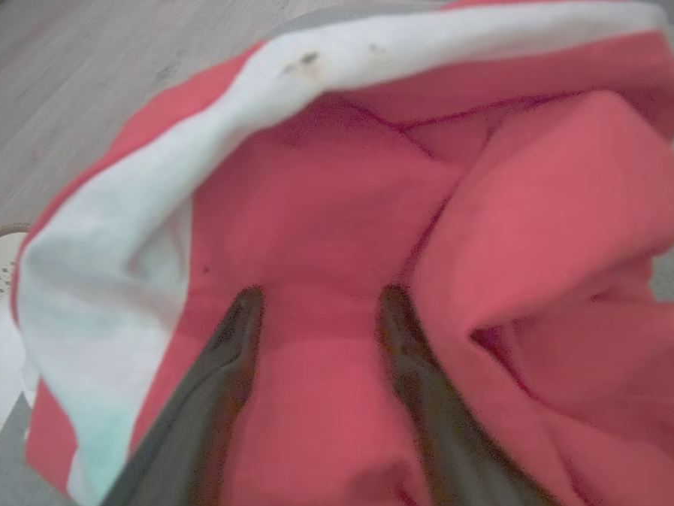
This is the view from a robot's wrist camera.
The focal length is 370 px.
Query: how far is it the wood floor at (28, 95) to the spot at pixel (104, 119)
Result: 28.0 cm
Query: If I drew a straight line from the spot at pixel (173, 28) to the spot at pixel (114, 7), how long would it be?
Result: 27.2 cm
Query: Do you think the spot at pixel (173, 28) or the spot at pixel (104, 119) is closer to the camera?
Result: the spot at pixel (104, 119)
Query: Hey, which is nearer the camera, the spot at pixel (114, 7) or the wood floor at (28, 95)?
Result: the wood floor at (28, 95)
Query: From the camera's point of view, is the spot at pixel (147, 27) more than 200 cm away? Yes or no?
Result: no
